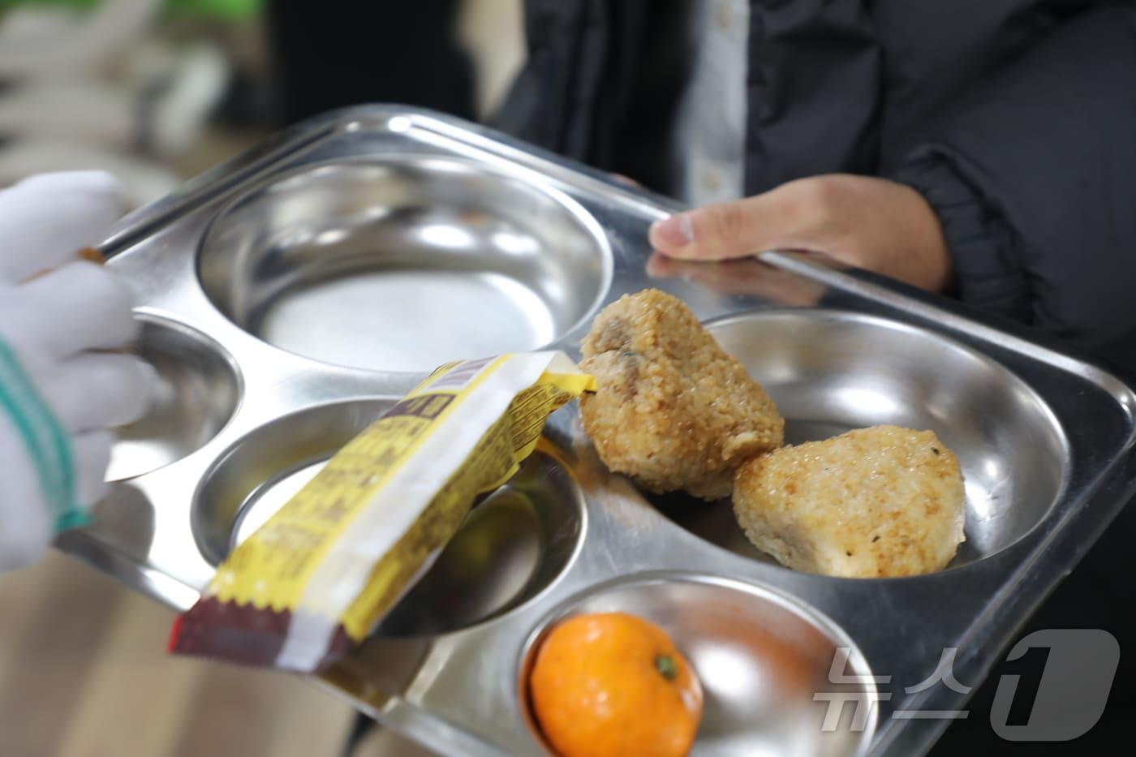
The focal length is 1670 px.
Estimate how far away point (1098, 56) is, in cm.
60.0
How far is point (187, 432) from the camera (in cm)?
53.2
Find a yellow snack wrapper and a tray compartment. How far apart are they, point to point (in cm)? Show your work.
Yellow snack wrapper: at (377, 516), depth: about 43.1 cm
Tray compartment: at (403, 261), depth: about 64.1 cm
Difference across the image: about 8.1 cm
Depth difference = 64.1 - 43.1 = 21.0 cm
Straight-line distance = sqrt(difference across the image^2 + depth difference^2) = sqrt(8.1^2 + 21.0^2) = 22.5 cm
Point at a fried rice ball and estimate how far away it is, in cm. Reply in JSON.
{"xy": [857, 504], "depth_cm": 48.2}
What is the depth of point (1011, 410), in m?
0.533
